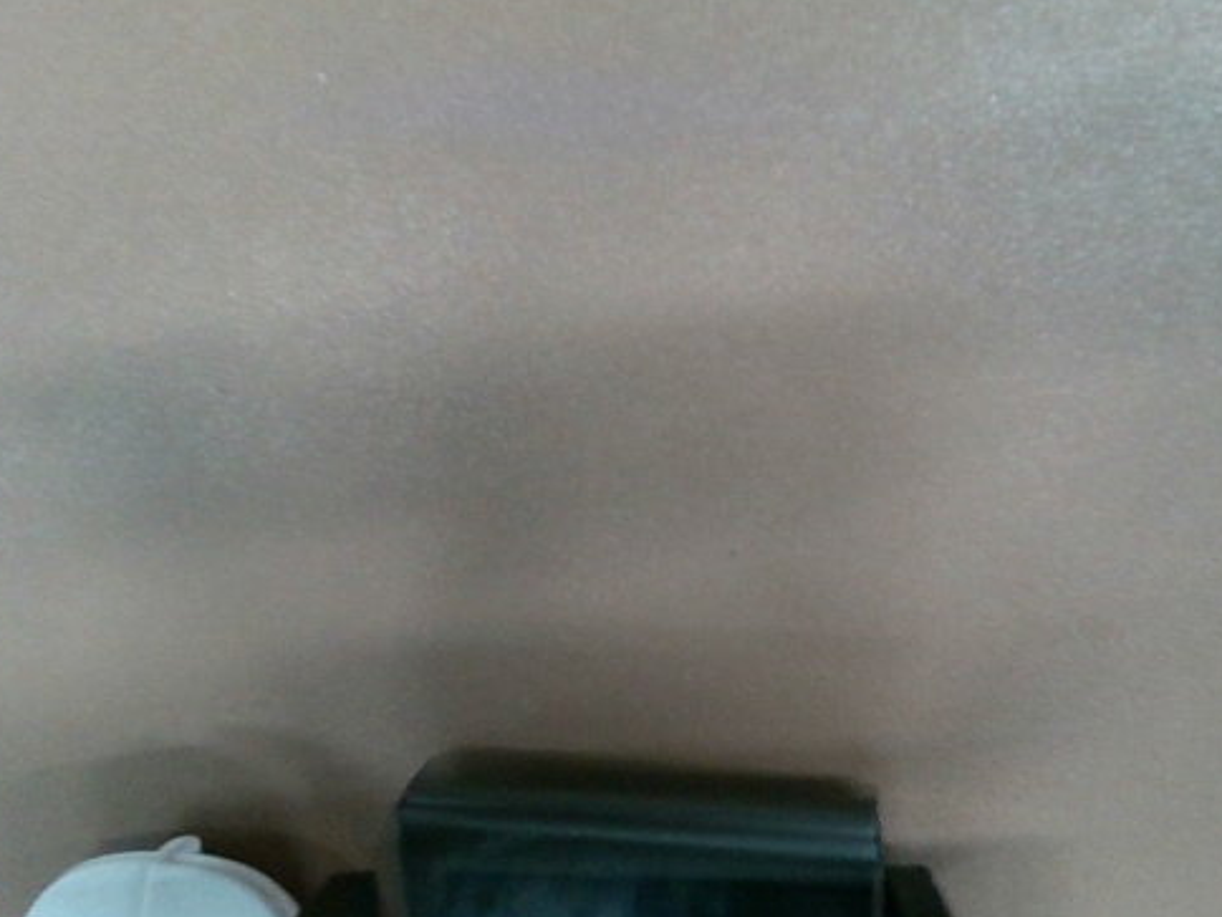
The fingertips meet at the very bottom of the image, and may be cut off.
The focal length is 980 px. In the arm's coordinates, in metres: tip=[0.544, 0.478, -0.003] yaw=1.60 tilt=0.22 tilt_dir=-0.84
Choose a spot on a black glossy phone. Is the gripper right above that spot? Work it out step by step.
Black glossy phone: at (642, 855)
Where the gripper would land: (631, 897)
Gap right in the picture ≈ 0.007 m
Gap up in the picture ≈ 0.023 m
Picture right, in the arm's axes = (cos(yaw), sin(yaw)) = (cos(1.60), sin(1.60)) = (-0.029, 1.000)
Picture up, in the arm's axes = (-sin(yaw), cos(yaw)) = (-1.000, -0.029)
Move = gap right × picture right + gap up × picture up = 0.007 × (-0.029, 1.000) + 0.023 × (-1.000, -0.029) = (-0.023, 0.006) m
New position = tip + move = (0.544, 0.478) + (-0.023, 0.006) = (0.521, 0.484) m
Length of the move = √((-0.023)² + 0.006²) = 0.024 m
Lined up (within 0.02 m)? 0.024 ≥ 0.02, so no
